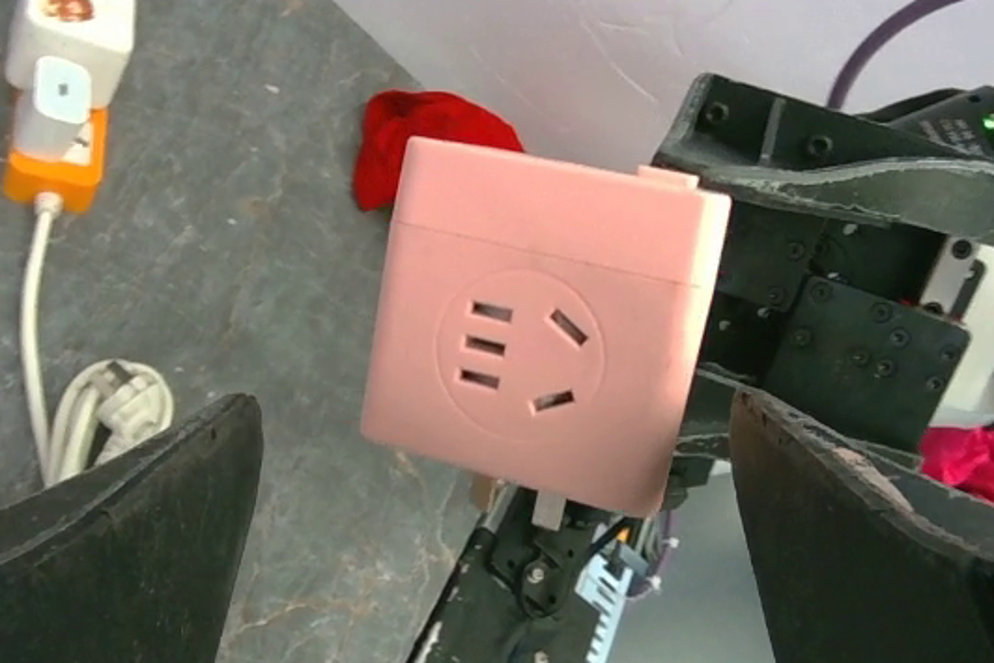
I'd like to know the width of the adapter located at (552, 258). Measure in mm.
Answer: 58 millimetres.
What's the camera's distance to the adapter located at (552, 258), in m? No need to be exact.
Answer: 0.14 metres.
